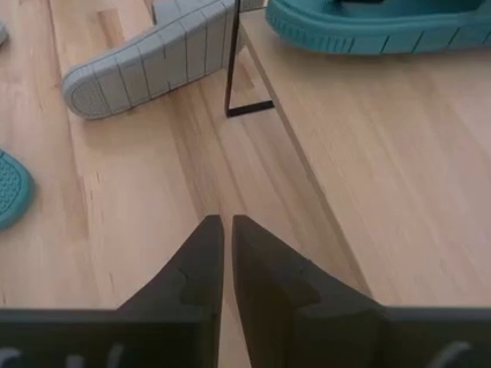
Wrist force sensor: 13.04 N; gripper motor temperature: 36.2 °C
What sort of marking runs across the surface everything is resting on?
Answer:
Wood grain streaks
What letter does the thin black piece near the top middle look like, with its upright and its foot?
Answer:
An L shape
How much does the wrist need to advance for the fingertips to be even with the thin black leg located at column 235, row 46? A rough figure will do. Don't use digits.
Answer:
Two hundred seventy-three millimetres.
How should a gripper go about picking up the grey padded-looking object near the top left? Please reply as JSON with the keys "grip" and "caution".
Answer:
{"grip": "close gently across its narrower width", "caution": "avoid bumping the thin black upright beside it"}
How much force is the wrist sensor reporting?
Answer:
13.04 N
I need to line up with the thin black leg located at column 235, row 46. How far sideways? A rough figure will do. Don't use digits.
Answer:
Right: twenty-six millimetres.
